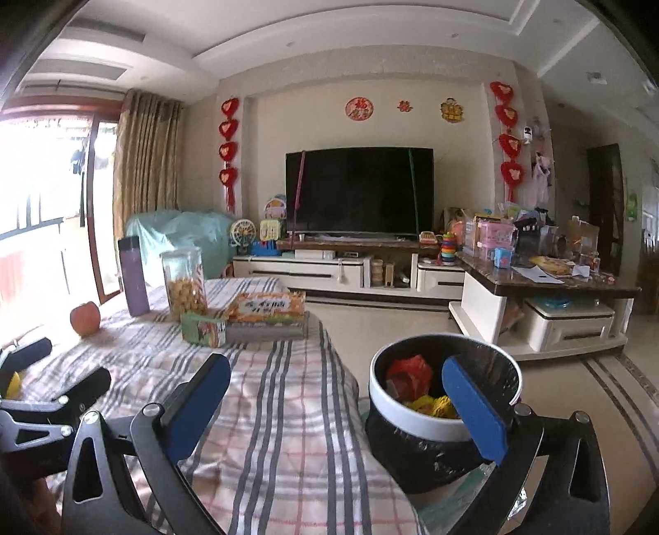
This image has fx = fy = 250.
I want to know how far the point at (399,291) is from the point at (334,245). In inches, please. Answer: The vector from the point at (399,291) to the point at (334,245) has a length of 22.9 in.
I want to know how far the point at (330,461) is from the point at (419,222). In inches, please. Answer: The vector from the point at (330,461) to the point at (419,222) has a length of 71.6 in.
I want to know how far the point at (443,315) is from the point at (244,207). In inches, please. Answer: The vector from the point at (443,315) to the point at (244,207) has a length of 77.3 in.
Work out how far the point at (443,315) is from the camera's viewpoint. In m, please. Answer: The range from the camera to the point at (443,315) is 1.619 m.
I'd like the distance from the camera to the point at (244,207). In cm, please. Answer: In camera coordinates, the point at (244,207) has a depth of 224.8 cm.
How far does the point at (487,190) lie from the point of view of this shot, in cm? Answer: The point at (487,190) is at a depth of 172.4 cm.
